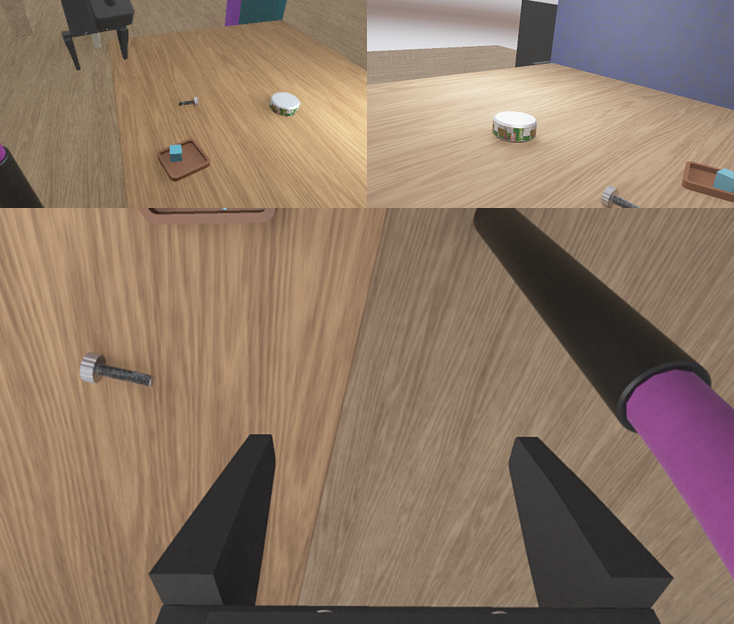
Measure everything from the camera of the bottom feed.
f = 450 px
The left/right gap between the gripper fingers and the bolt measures 10 inches to the left.
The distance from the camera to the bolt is 17 inches.
